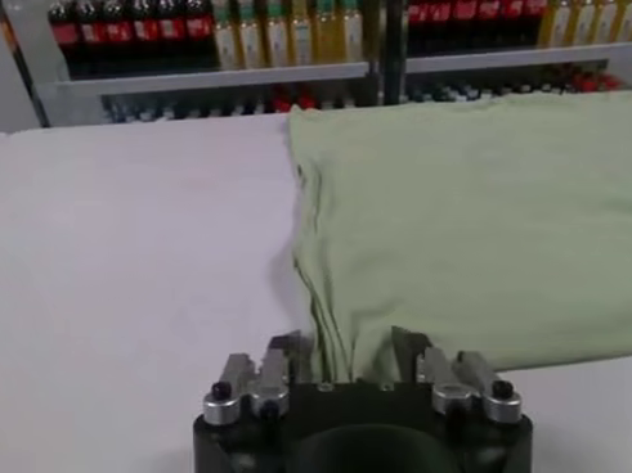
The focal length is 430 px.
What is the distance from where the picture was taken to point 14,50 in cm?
108.6

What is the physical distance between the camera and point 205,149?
1.549ft

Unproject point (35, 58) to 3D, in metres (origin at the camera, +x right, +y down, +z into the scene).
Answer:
(-0.755, -0.478, 1.151)

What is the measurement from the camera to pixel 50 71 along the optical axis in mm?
1202

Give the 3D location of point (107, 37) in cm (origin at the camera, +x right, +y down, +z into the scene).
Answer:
(-55.6, -52.9, 114.0)

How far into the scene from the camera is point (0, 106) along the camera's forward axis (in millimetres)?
1838

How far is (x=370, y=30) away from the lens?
1.169 m

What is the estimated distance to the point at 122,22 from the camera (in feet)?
3.670

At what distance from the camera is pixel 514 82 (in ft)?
4.283

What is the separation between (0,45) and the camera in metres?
1.710

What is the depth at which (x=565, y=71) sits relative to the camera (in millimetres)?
1299
